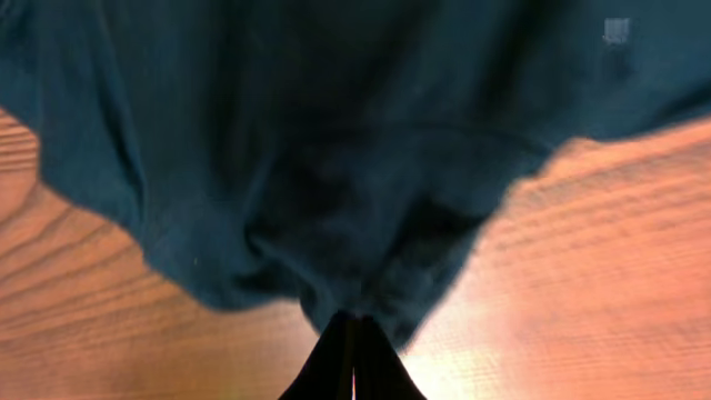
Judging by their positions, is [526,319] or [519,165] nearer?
[519,165]

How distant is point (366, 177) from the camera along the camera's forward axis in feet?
0.442

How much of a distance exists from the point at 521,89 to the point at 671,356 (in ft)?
0.503

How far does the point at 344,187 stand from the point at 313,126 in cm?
2.5

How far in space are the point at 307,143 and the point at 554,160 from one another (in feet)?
0.293

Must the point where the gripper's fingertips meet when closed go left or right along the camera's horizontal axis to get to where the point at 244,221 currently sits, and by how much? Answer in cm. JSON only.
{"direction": "left", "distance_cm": 4.4}

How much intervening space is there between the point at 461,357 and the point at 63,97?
19.3 centimetres

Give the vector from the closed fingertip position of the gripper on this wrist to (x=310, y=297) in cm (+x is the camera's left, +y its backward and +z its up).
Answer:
(1.9, -6.1, -0.8)

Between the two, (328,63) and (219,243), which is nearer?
(328,63)

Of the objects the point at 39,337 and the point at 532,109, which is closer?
the point at 532,109

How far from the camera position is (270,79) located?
12.3 centimetres

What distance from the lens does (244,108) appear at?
0.419 feet

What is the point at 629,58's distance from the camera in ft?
0.370

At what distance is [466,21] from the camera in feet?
0.367

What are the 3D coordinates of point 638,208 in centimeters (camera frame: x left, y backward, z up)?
(-10.7, -13.5, -0.3)

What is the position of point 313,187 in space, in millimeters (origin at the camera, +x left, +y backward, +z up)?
(17, -138, 5)

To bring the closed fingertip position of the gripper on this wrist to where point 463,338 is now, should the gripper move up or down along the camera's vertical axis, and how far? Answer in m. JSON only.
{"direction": "down", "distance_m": 0.030}

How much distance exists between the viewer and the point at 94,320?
6.50 inches

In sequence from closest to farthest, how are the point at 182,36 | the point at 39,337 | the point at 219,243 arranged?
1. the point at 182,36
2. the point at 219,243
3. the point at 39,337

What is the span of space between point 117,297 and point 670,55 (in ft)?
0.748

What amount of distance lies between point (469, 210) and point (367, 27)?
74mm

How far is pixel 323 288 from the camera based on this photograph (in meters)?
0.151

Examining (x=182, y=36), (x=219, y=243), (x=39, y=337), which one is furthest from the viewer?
(x=39, y=337)

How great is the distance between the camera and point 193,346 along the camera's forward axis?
6.74 inches

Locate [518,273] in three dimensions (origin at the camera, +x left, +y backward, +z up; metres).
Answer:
(-0.067, -0.150, -0.030)

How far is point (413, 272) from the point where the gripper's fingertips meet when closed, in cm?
5.6

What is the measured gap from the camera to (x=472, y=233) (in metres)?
0.141
